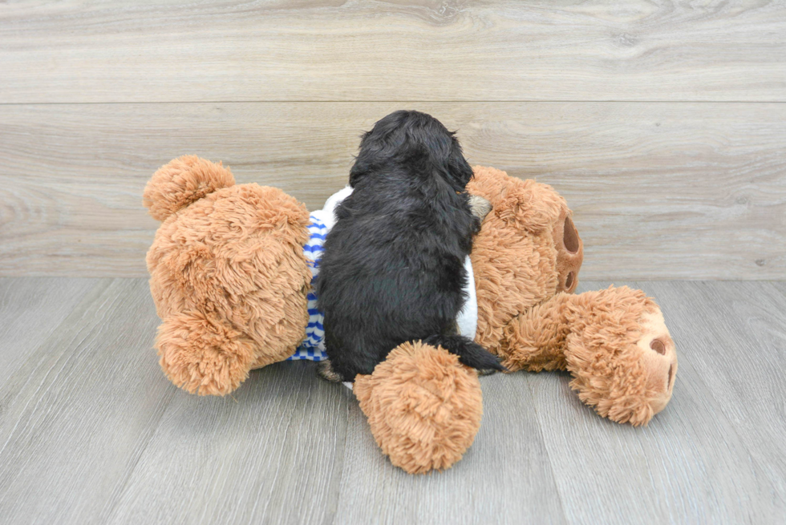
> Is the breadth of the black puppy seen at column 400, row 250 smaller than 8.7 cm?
No
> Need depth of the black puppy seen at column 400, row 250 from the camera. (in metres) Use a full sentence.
The black puppy seen at column 400, row 250 is at a depth of 0.710 m.
